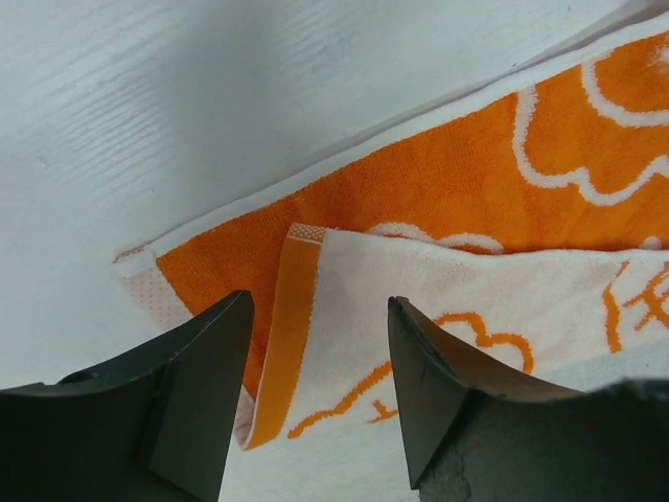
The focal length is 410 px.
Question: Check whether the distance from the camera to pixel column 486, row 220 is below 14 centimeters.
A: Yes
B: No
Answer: B

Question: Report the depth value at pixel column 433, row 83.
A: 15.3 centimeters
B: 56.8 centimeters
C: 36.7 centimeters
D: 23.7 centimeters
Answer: A

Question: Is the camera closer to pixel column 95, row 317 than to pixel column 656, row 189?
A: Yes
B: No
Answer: A

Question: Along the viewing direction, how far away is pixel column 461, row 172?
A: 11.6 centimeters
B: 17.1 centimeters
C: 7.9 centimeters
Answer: B

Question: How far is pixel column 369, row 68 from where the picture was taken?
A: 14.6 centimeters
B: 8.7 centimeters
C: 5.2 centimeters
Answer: A

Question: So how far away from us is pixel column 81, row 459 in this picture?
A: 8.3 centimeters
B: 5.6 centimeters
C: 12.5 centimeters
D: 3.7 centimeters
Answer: B

